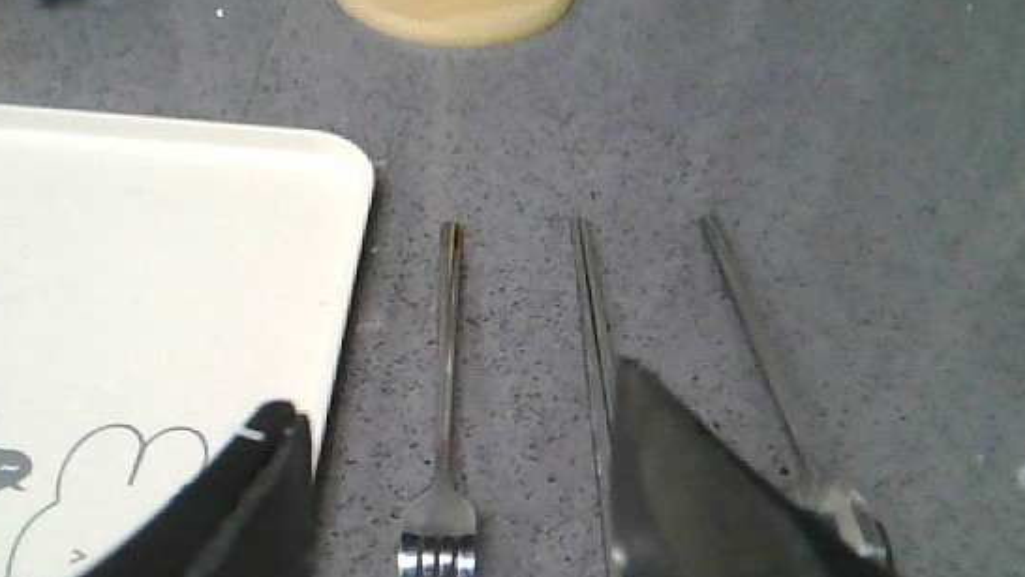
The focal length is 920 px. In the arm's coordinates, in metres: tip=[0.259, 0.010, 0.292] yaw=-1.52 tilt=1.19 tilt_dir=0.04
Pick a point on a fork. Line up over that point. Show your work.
Fork: at (445, 493)
Going straight down, the gripper lands: below the picture
Error right in the picture ≈ -0.007 m
Error up in the picture ≈ 0.097 m
Picture right, in the arm's axes = (cos(yaw), sin(yaw)) = (cos(-1.52), sin(-1.52)) = (0.051, -0.999)
Picture up, in the arm's axes = (-sin(yaw), cos(yaw)) = (0.999, 0.051)
Move = error right × picture right + error up × picture up = -0.007 × (0.051, -0.999) + 0.097 × (0.999, 0.051) = (0.097, 0.012) m
Goal = tip + move = (0.259, 0.010) + (0.097, 0.012) = (0.356, 0.022) m
Distance to move = √(0.097² + 0.012²) = 0.098 m
Already lined up (within 0.02 m)? 0.098 ≥ 0.02, so no
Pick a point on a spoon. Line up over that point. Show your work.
Spoon: at (860, 527)
Going straight down, the gripper lands: below the picture
Error right in the picture ≈ 0.132 m
Error up in the picture ≈ 0.094 m
Picture right, in the arm's axes = (cos(yaw), sin(yaw)) = (cos(-1.52), sin(-1.52)) = (0.051, -0.999)
Picture up, in the arm's axes = (-sin(yaw), cos(yaw)) = (0.999, 0.051)
Move = error right × picture right + error up × picture up = 0.132 × (0.051, -0.999) + 0.094 × (0.999, 0.051) = (0.101, -0.127) m
Goal = tip + move = (0.259, 0.010) + (0.101, -0.127) = (0.360, -0.117) m
Distance to move = √(0.101² + (-0.127)²) = 0.162 m
Already lined up (within 0.02 m)? 0.162 ≥ 0.02, so no
